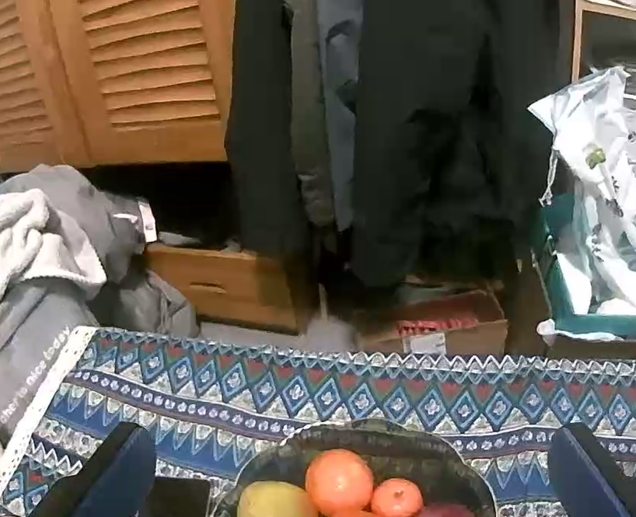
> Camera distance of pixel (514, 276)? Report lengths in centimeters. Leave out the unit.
81.1
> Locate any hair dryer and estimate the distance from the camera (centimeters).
No hair dryer visible
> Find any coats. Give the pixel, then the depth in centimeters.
(415, 59), 51.8 centimetres
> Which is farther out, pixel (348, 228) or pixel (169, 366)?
pixel (348, 228)
